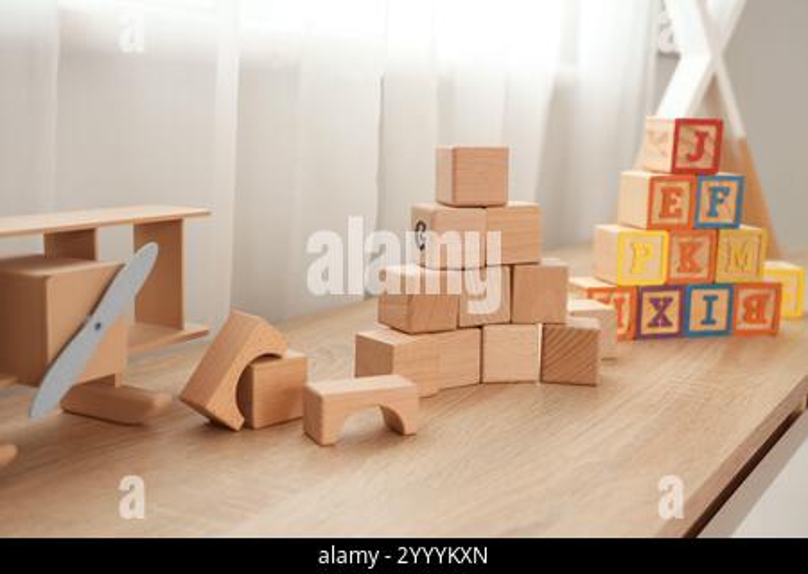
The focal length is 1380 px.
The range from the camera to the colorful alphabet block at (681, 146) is 112 centimetres.
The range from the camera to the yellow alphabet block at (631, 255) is 111 centimetres.
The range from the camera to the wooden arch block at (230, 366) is 84 centimetres.
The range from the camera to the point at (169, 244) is 89 centimetres.
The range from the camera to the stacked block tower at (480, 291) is 95 centimetres.
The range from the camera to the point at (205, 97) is 106 centimetres.
